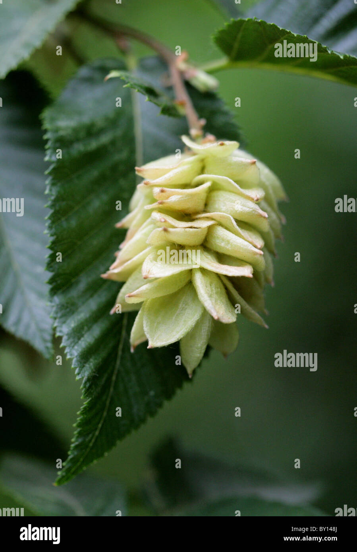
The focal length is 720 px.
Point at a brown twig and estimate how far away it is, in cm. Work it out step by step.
Pixel: (166, 57)
Endpoints: (81, 11), (205, 121)
Size in pixels = sqrt((205 - 81)^2 + (121 - 11)^2) = 166 px
True size: about 3.8 cm
Distance from the camera = focal length * true size / size in pixels = 720 * 3.8 / 166 = 16.5 cm
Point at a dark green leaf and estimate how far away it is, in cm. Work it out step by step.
Pixel: (97, 244)
Endpoints: (100, 456), (110, 62)
Size in pixels = sqrt((110 - 100)^2 + (456 - 62)^2) = 394 px
True size: about 7.9 cm
Distance from the camera = focal length * true size / size in pixels = 720 * 7.9 / 394 = 14.4 cm
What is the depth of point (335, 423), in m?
0.24
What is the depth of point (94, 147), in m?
0.15
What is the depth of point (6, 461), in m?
0.19
